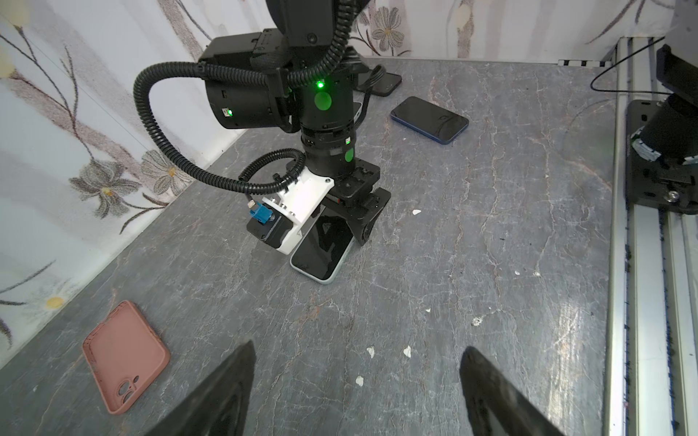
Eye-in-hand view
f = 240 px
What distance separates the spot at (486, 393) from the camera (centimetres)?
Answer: Somewhere near 7.4 cm.
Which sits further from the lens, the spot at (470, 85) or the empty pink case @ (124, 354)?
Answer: The farther one is the spot at (470, 85).
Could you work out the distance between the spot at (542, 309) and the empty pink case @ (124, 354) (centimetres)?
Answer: I'd say 53.7 cm.
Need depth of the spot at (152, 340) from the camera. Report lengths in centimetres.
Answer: It's roughly 34.1 cm from the lens.
